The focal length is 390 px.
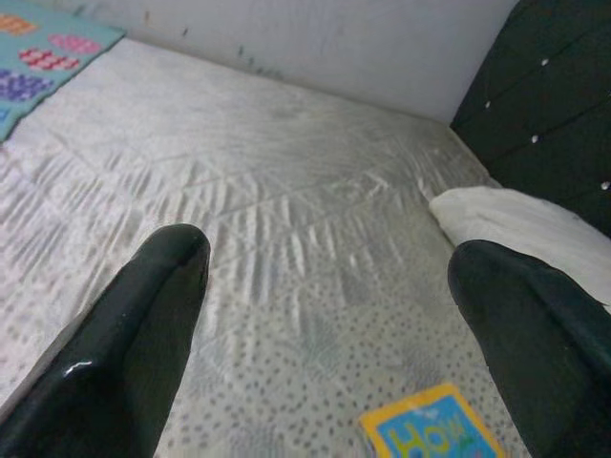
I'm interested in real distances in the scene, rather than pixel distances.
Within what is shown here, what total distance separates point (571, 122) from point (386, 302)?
0.799m

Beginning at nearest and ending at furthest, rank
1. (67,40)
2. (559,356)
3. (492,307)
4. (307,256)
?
(559,356), (492,307), (307,256), (67,40)

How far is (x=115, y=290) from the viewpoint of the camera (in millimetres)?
71

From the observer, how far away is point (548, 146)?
1083 mm

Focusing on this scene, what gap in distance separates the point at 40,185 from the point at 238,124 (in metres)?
0.496

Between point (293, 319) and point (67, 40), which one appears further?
point (67, 40)

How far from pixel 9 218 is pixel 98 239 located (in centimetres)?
12.3

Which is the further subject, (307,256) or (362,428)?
(307,256)

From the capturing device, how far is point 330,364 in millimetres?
513

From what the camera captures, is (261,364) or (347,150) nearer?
(261,364)

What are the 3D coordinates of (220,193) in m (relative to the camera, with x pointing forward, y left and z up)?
(0.737, 0.171, 0.067)

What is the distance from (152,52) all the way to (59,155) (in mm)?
685

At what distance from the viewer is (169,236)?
0.297 feet

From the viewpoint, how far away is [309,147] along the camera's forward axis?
1.021 metres

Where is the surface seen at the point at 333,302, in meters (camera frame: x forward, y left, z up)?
(0.603, -0.036, -0.116)

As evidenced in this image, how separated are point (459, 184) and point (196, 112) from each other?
76.1 cm

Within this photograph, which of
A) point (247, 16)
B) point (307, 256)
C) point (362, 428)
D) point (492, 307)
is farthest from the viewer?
point (247, 16)

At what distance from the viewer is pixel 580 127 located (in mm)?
1001

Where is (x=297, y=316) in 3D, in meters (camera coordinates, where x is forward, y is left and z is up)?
(0.560, 0.018, -0.127)

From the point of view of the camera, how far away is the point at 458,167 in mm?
1241

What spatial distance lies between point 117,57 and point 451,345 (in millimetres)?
1132

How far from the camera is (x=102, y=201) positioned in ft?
2.054

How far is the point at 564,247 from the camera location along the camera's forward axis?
0.664 m
